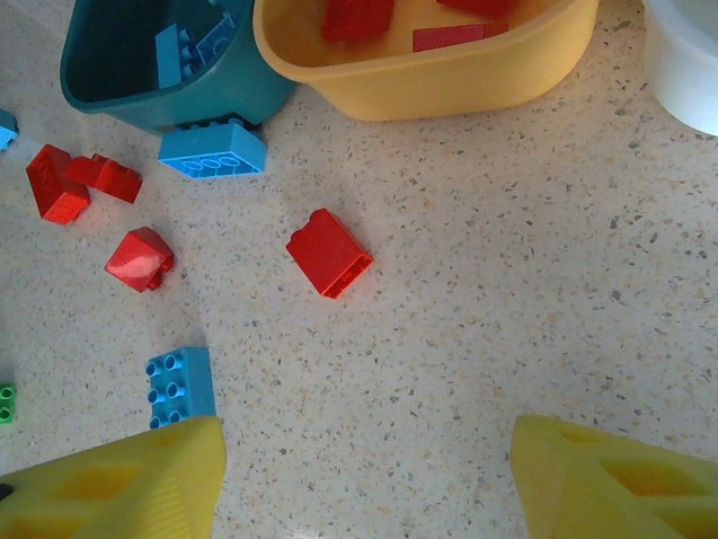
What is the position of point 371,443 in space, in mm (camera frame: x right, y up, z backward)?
(6, -86, -218)

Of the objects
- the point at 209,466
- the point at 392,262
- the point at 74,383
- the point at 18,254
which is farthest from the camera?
the point at 18,254

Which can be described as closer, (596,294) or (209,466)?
(209,466)

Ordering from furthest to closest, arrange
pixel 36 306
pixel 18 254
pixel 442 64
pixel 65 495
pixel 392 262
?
1. pixel 18 254
2. pixel 36 306
3. pixel 392 262
4. pixel 442 64
5. pixel 65 495

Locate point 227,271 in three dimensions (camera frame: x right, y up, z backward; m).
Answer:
(-0.084, -0.001, -0.282)

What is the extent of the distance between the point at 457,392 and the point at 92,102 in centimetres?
26.9

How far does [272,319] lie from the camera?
25.9cm

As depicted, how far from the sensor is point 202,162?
11.18 inches

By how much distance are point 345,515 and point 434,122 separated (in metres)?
0.208

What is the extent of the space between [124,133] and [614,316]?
14.68 inches

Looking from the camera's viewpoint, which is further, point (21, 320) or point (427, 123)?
point (21, 320)

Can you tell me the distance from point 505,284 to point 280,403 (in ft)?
0.449

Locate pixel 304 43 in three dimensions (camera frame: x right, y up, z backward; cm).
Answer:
(-3.0, 12.5, -24.4)

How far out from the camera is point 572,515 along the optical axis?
0.068 metres

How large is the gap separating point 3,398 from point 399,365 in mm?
328

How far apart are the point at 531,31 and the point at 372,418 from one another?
0.591 feet

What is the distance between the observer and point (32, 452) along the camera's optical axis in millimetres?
329

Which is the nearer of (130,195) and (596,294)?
(596,294)

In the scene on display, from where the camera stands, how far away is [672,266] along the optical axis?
17.8cm

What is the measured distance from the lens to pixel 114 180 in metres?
0.320

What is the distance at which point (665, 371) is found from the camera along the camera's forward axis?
0.172 meters

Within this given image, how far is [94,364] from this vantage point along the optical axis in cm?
32.0

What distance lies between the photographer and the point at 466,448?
198 millimetres
